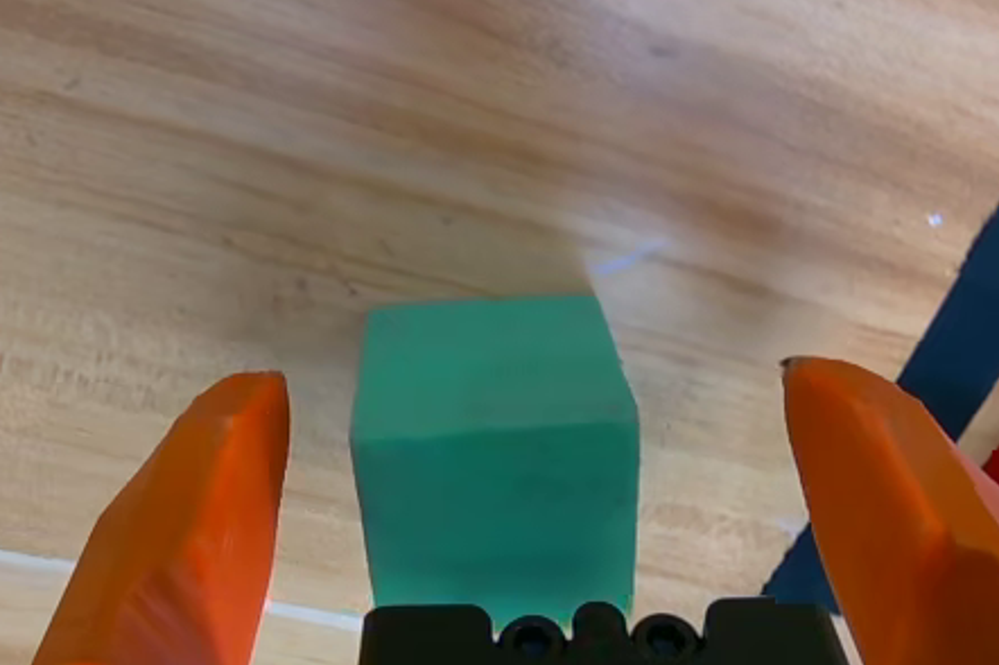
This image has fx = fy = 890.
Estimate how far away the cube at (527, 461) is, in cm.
12.2
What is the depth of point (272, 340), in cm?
15.8
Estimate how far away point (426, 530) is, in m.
0.128
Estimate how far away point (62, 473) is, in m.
0.171
